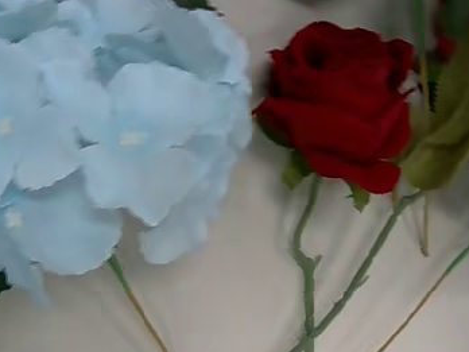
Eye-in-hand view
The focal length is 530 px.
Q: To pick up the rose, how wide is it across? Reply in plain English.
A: Edge to edge, the rose spans 7.8 cm.
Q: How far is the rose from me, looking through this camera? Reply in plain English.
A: The rose appears at a camera distance of 24.4 cm.
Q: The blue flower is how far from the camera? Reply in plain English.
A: By my estimate, the blue flower is 16.6 cm from the camera.
